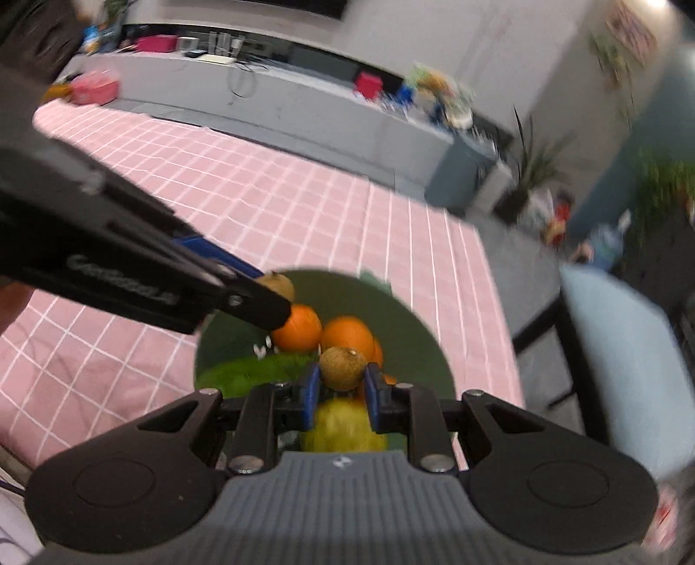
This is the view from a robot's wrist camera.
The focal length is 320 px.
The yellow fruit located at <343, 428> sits 21.8 centimetres from the camera.
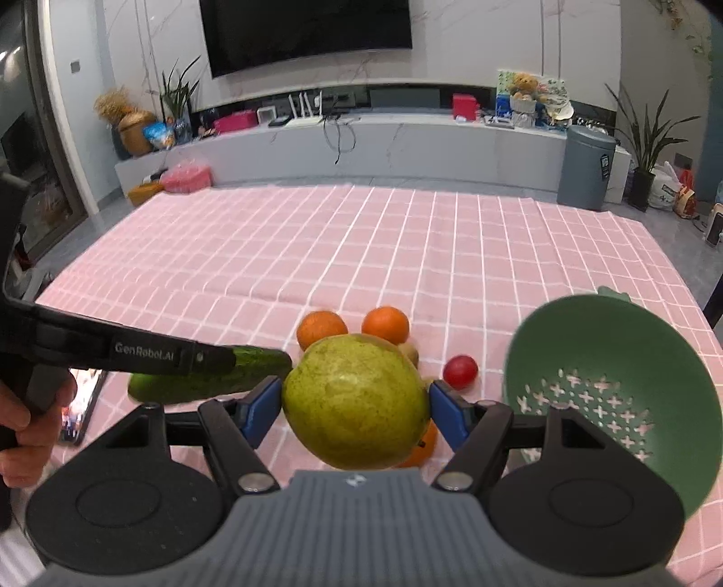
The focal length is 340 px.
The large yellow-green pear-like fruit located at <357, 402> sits 10.8 centimetres from the camera.
